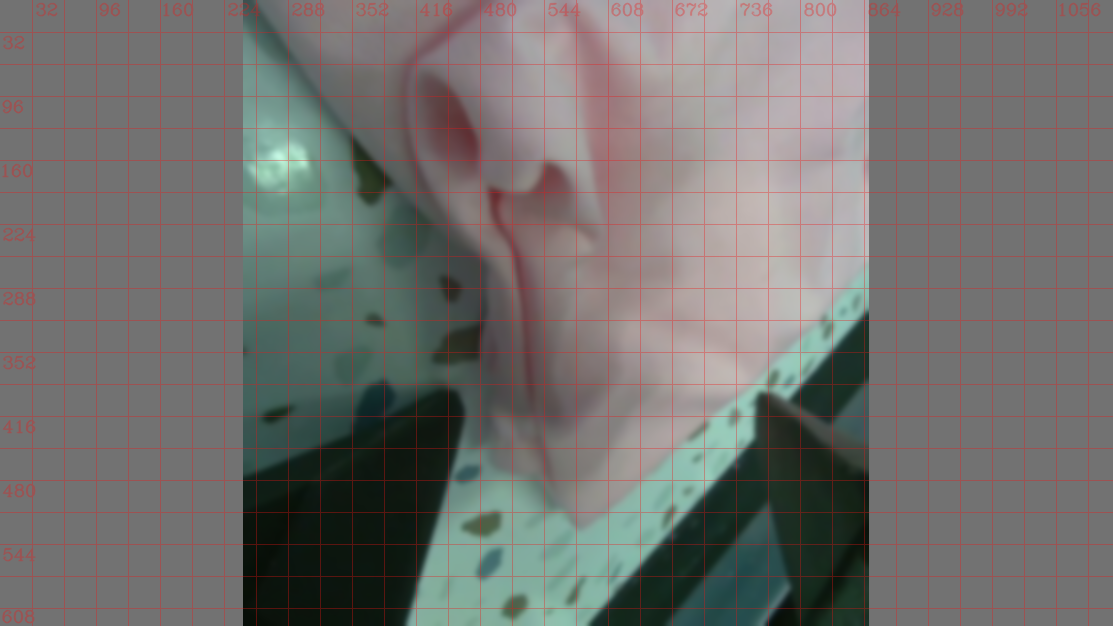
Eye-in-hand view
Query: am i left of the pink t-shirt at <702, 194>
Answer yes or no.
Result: yes
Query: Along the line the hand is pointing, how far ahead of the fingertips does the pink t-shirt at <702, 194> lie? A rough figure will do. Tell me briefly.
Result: Close to 52 mm.
